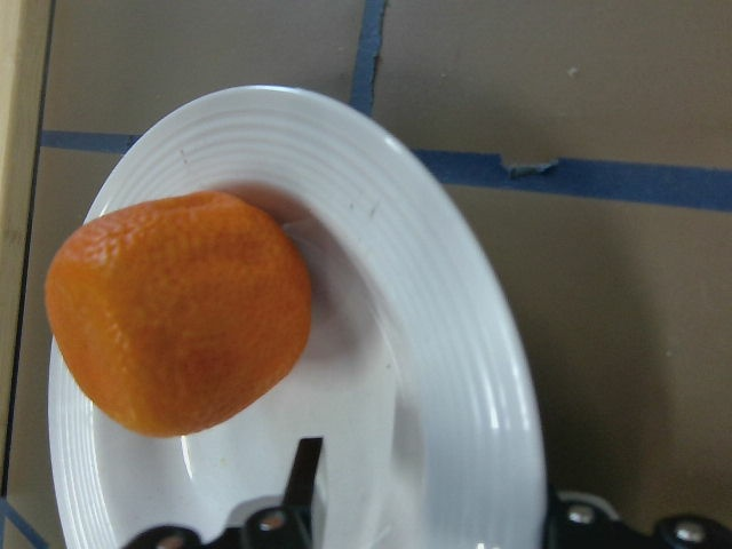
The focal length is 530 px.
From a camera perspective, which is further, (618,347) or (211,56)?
(211,56)

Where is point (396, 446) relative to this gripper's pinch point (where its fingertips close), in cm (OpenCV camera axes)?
(-0.3, -0.5, 0.3)

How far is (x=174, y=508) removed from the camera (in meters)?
0.216

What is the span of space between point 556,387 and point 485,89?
88 millimetres

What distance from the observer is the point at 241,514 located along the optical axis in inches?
4.54

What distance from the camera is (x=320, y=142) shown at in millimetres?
152

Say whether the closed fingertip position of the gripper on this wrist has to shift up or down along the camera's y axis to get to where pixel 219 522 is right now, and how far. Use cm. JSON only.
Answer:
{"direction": "down", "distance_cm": 4.1}

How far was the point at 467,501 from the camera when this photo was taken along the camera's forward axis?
125 millimetres

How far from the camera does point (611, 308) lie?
0.451 feet

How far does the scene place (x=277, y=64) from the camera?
207 mm

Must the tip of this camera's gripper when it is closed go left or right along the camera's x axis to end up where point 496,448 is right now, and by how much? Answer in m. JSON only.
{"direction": "right", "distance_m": 0.018}

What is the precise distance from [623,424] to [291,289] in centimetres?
9.7

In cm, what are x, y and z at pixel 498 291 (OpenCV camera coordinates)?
(3.0, 0.4, 12.2)

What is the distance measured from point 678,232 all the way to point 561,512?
72mm

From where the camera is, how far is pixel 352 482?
0.575 feet

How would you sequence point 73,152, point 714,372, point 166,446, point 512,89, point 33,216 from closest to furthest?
point 714,372, point 512,89, point 166,446, point 73,152, point 33,216

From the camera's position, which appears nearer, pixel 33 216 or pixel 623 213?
pixel 623 213

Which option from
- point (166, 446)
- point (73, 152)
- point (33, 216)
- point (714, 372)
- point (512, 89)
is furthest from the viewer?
point (33, 216)

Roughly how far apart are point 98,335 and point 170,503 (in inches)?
4.40

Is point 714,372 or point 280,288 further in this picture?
point 280,288

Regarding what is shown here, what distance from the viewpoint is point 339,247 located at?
0.158 m

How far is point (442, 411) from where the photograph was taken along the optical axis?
130 mm

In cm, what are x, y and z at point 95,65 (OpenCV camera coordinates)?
(-14.7, -11.2, 28.5)

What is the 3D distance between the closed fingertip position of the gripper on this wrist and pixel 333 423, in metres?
0.032

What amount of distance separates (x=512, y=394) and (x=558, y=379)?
0.105ft

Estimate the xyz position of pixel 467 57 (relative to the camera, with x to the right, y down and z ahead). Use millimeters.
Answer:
(30, -66, 162)

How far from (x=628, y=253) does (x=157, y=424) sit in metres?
0.131
